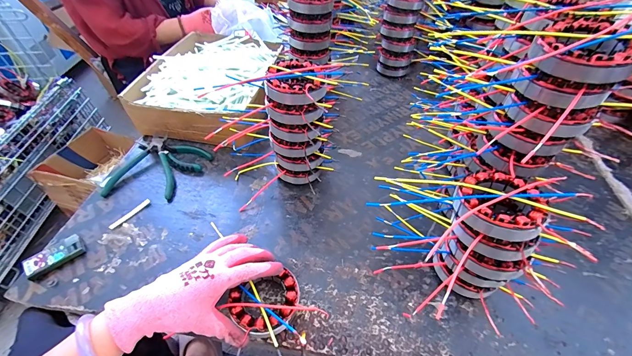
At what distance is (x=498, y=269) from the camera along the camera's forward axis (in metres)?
0.318

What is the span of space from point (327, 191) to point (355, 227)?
8.4 cm

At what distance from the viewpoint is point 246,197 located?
1.635 feet

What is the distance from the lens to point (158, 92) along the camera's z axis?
562 mm

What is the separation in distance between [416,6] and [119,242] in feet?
2.515

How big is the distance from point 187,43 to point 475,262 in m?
0.745

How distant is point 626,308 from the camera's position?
0.380m

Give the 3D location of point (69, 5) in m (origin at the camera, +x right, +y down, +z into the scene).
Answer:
(-0.664, -0.466, 0.772)

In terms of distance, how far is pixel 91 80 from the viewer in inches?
66.20

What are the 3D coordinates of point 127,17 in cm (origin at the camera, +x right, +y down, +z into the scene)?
(-50.9, -43.3, 77.3)

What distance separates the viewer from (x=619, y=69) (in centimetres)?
26.1

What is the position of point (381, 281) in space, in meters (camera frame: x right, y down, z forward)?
(0.092, 0.146, 0.401)

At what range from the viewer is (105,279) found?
39.5cm

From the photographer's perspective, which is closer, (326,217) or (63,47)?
(326,217)

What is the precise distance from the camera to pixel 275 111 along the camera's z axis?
0.409m

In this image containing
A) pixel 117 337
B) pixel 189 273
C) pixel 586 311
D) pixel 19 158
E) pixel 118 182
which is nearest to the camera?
pixel 117 337

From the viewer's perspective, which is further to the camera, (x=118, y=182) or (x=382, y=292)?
(x=118, y=182)

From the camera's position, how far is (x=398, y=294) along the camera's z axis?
1.280 feet

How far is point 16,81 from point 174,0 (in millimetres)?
722

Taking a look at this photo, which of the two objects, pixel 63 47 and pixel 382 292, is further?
pixel 63 47

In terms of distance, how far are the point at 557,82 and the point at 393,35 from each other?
0.494 m

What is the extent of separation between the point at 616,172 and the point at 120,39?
1234 millimetres

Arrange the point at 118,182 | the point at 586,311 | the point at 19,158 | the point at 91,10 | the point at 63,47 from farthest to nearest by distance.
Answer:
1. the point at 63,47
2. the point at 19,158
3. the point at 91,10
4. the point at 118,182
5. the point at 586,311
